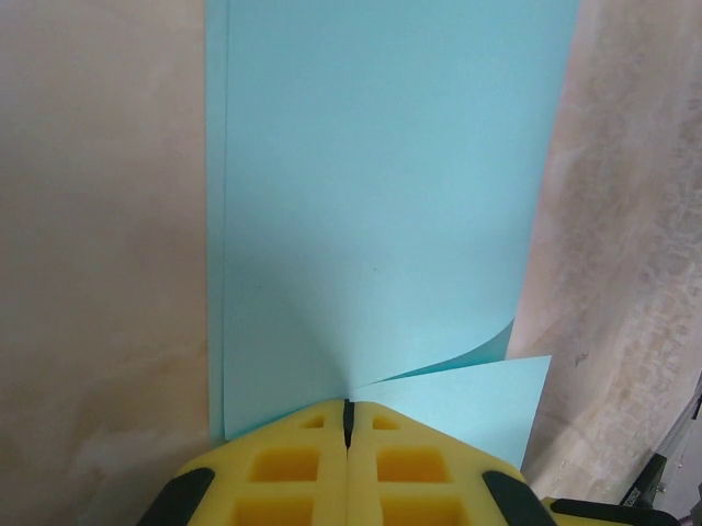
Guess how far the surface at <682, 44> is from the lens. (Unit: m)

Around 0.172 metres

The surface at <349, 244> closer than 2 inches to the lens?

No

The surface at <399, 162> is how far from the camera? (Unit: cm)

Around 8.6 centimetres

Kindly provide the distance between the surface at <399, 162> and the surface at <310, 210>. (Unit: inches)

Around 0.9 inches

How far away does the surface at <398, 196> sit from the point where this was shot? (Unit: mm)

Around 88 millimetres

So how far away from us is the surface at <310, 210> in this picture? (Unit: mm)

Around 75 millimetres

